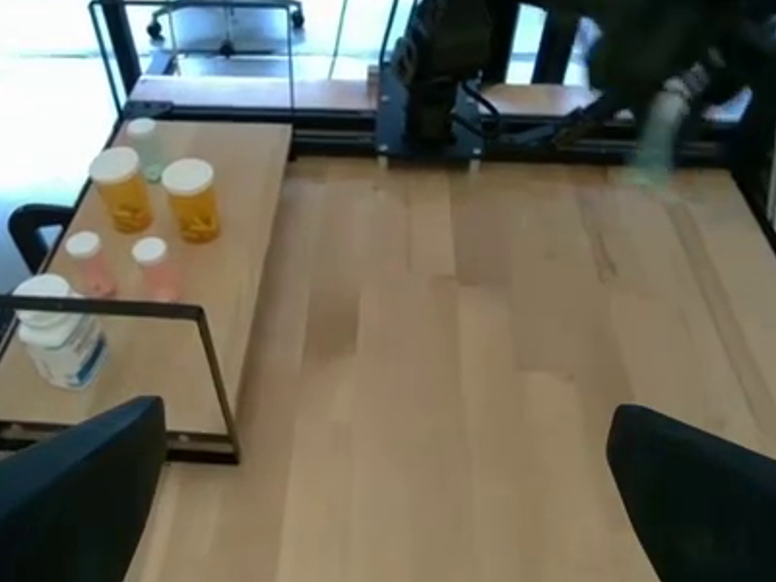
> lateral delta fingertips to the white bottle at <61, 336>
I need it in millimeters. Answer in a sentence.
Seen from the wrist camera, the white bottle at <61, 336> is offset from the fingertips by 202 mm to the left.
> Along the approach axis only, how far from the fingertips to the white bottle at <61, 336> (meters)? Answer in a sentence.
Only counting the approach direction, the white bottle at <61, 336> is forward of the fingertip plane by 0.314 m.
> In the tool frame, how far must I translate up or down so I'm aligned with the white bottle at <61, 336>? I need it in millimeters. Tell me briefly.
Move 105 mm down.
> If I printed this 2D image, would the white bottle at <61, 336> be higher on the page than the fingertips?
Yes.
